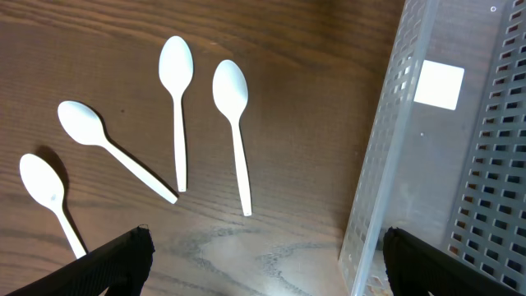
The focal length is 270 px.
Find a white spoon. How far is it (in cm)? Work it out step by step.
Location: (176, 62)
Endpoints: (175, 36), (175, 175)
Size in pixels = 175 - 36 = 139 px
Actual size ≈ 15.1 cm
Depth = focal length × actual size / size in pixels = 270 × 15.1 / 139 = 29.3 cm
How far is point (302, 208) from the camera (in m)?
0.289
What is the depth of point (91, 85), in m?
0.291
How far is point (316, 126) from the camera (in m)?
0.287
